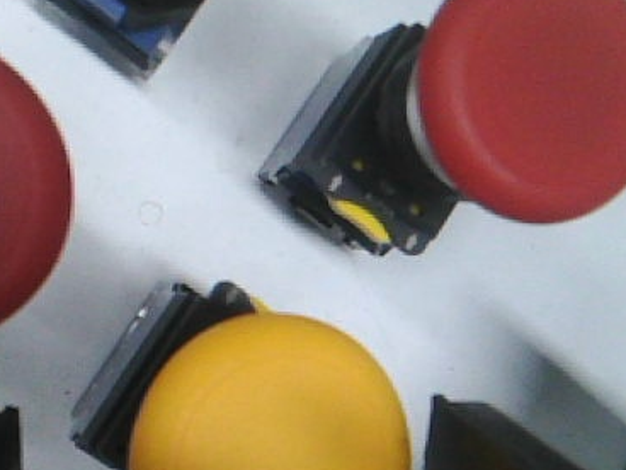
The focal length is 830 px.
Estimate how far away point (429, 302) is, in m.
0.197
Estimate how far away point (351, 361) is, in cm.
11.1
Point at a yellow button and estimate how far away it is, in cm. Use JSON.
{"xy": [269, 462], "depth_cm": 10.7}
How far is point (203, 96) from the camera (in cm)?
18.3
